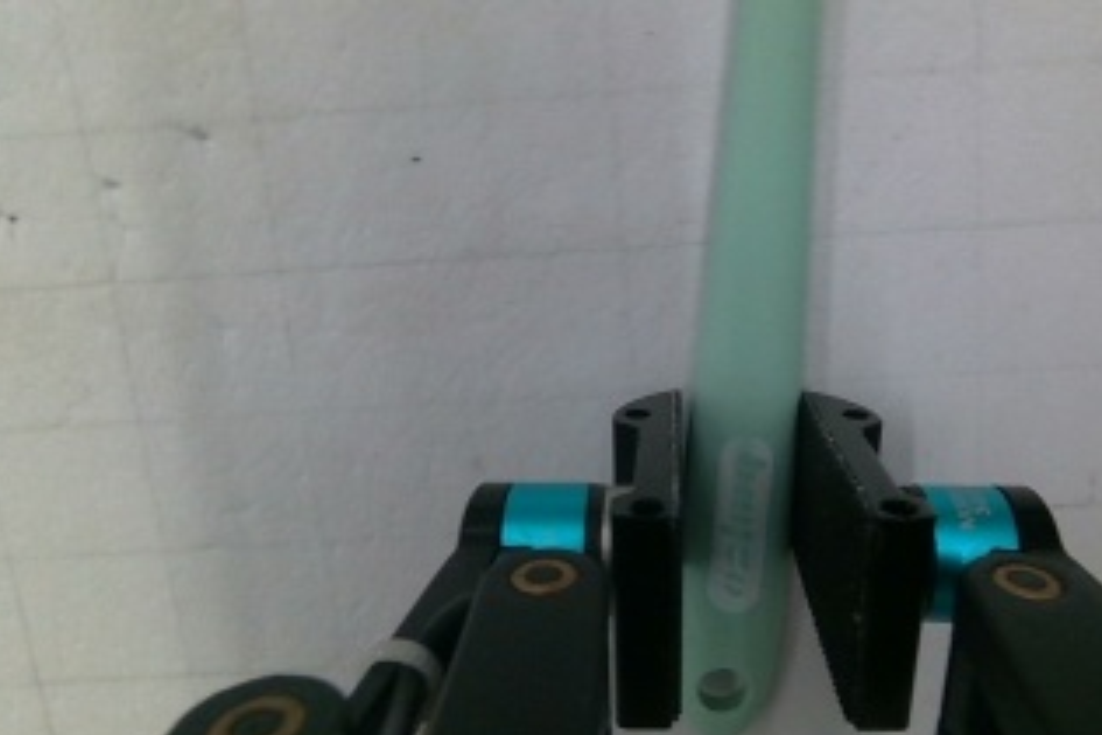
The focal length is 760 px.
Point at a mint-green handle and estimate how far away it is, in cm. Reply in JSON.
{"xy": [753, 299], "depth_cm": 9.5}
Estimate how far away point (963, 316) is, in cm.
10.4
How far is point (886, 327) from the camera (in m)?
0.105
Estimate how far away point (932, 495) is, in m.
0.075
